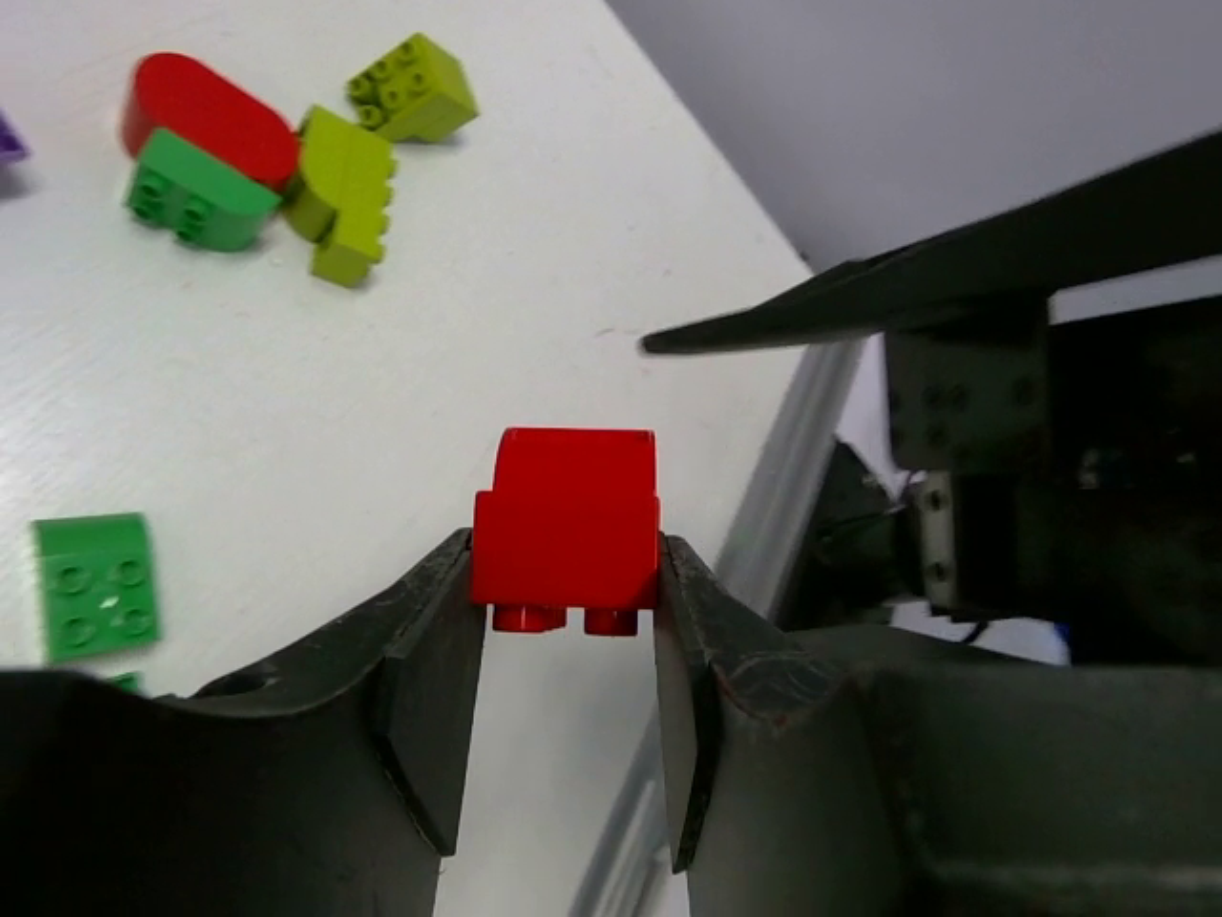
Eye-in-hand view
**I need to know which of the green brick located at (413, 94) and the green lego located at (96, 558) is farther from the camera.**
The green brick.

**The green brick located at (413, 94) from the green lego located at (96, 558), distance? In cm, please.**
25.3 centimetres.

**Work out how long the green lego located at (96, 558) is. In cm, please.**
4.4 centimetres.

